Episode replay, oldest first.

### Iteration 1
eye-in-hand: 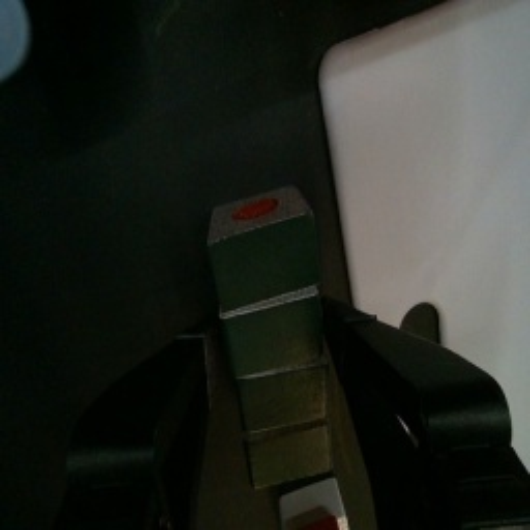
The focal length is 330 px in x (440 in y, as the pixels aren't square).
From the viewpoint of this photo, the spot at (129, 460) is 69 mm away.
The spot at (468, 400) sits 73 mm from the camera.

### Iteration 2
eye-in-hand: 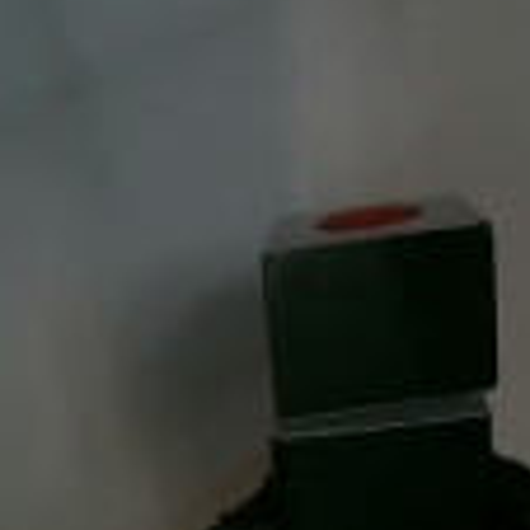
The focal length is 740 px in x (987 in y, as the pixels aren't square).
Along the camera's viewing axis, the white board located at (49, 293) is 186 mm out.
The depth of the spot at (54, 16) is 180 mm.

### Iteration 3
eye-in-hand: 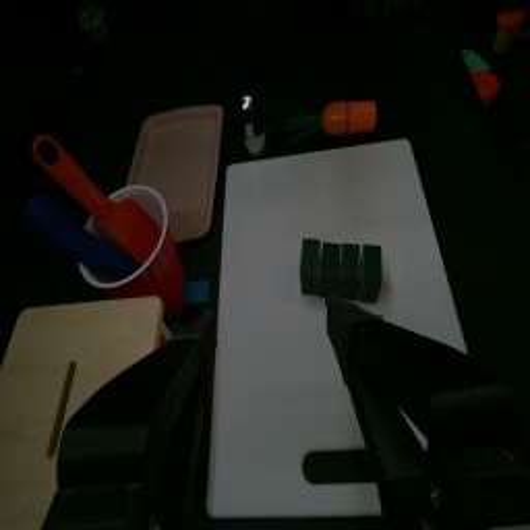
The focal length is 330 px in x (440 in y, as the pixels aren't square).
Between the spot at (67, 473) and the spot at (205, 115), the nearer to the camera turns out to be the spot at (67, 473).
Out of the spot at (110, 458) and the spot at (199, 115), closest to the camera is the spot at (110, 458).
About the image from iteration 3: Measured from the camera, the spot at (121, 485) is 69 mm away.
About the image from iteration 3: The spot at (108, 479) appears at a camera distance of 69 mm.
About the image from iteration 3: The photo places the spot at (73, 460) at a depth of 69 mm.
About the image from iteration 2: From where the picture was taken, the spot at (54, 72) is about 181 mm away.
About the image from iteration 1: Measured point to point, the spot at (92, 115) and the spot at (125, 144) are 14 mm apart.
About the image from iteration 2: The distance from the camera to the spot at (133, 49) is 184 mm.
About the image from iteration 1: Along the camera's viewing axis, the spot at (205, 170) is 126 mm out.
